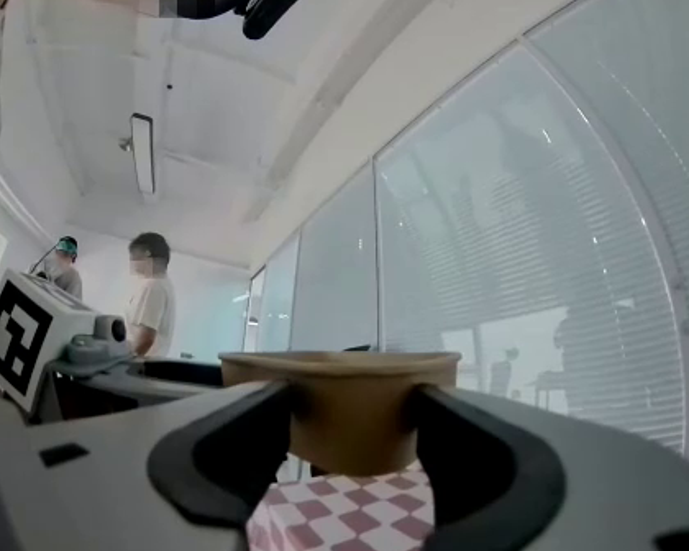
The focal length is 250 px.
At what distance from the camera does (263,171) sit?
295.9cm

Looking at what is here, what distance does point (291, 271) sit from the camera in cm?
233.2

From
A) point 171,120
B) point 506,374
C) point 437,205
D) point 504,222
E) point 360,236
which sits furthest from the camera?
point 171,120

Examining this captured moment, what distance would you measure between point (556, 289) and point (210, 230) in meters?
4.20

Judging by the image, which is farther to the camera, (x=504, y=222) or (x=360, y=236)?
(x=360, y=236)

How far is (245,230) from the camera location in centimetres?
400.2

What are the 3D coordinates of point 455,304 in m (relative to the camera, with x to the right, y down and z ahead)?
(0.412, 0.110, 0.874)

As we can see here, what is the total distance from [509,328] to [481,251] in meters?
0.29

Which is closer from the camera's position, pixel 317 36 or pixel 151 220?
pixel 317 36

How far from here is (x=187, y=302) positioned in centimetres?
328.2

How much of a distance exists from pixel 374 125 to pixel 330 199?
65.6 cm

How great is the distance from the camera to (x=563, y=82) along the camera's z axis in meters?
0.57

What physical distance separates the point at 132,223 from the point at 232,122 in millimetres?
2256

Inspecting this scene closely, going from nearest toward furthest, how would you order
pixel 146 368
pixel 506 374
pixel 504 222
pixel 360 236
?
pixel 146 368 < pixel 506 374 < pixel 504 222 < pixel 360 236

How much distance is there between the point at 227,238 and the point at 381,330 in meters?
3.45

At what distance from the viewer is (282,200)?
306.7 cm

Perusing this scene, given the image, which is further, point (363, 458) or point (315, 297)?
point (315, 297)

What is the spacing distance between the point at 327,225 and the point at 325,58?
146.2 centimetres

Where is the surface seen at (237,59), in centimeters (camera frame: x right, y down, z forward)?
(-97.7, -188.8, 167.9)

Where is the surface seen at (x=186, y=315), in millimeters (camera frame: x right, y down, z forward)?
(-2255, 581, 3228)

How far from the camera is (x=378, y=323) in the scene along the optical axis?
120.1 cm

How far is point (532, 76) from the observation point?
677 mm

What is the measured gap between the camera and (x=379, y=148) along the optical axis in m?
1.48
